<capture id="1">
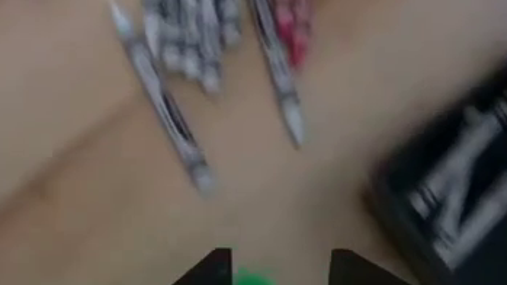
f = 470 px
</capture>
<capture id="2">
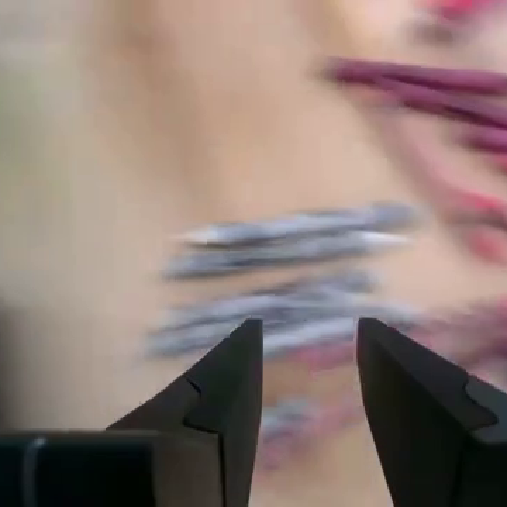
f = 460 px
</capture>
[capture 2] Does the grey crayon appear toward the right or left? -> right
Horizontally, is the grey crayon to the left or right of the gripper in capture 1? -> left
